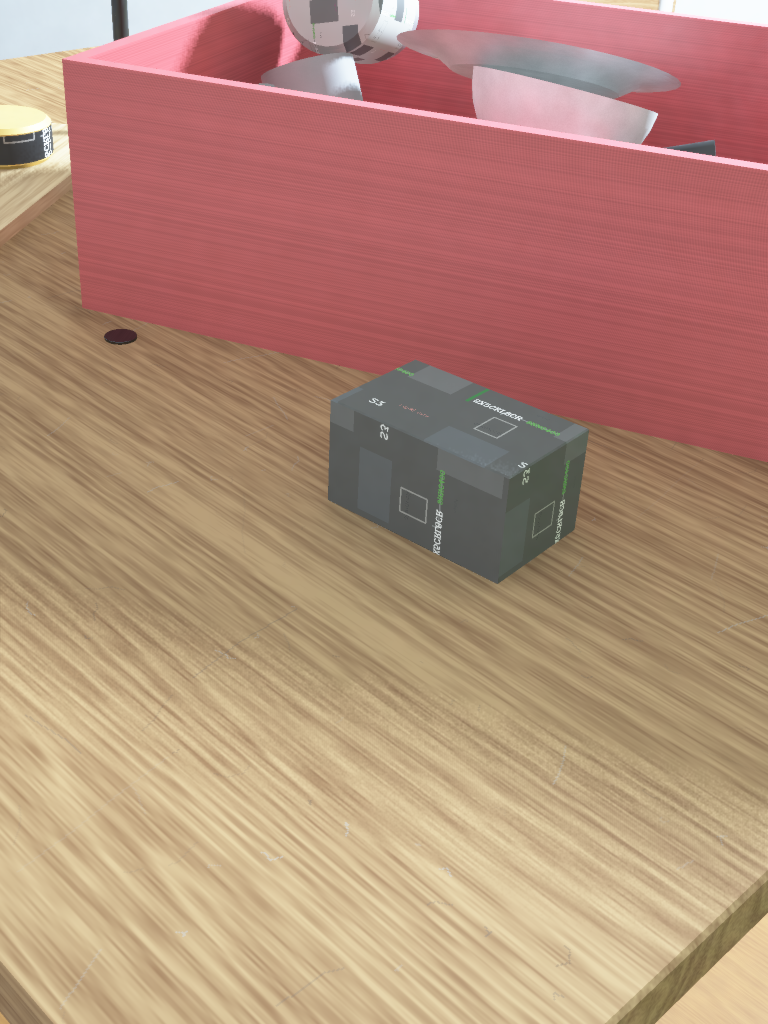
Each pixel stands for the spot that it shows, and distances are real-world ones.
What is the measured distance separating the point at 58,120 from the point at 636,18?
0.589 meters

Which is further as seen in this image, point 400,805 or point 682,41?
point 682,41

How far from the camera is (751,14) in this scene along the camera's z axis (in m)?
3.083

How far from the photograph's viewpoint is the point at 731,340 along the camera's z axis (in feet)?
2.440

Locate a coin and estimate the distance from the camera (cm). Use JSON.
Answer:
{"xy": [120, 336], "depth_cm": 87.3}

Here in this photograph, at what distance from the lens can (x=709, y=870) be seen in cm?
49.5

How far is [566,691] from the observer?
1.909 ft

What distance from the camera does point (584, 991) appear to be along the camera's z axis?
0.446 m

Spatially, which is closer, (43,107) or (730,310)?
(730,310)

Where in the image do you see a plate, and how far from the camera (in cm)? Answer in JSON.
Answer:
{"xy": [539, 61], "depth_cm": 89.6}

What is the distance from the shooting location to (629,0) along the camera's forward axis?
2678 mm

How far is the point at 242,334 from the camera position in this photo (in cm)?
87.3

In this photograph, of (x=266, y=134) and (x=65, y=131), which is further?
(x=65, y=131)

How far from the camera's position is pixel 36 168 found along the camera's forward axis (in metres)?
1.135

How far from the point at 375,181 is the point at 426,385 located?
0.159 metres

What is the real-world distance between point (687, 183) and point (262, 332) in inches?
11.73

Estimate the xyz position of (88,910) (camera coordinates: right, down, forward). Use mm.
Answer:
(-106, 143, 465)

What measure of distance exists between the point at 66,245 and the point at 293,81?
218 millimetres

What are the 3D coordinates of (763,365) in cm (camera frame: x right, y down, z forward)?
(21.7, -8.4, 74.4)
